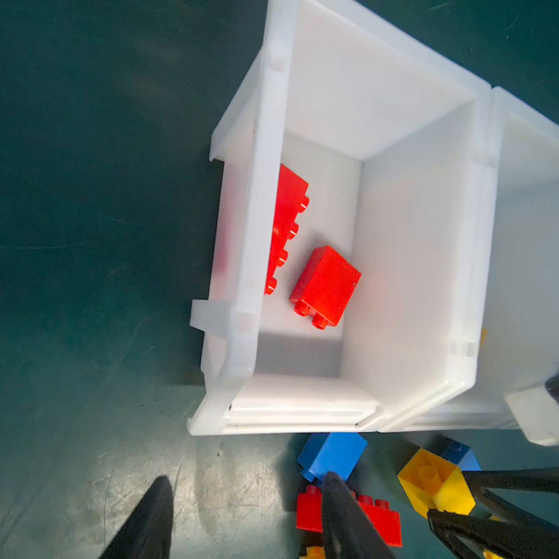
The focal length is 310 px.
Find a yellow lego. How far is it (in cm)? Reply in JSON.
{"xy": [430, 478], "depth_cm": 23.3}
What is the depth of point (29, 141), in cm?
15.1
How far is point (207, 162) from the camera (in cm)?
18.3
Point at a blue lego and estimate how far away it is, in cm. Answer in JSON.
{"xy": [330, 453], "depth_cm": 20.5}
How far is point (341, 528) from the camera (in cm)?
7.1
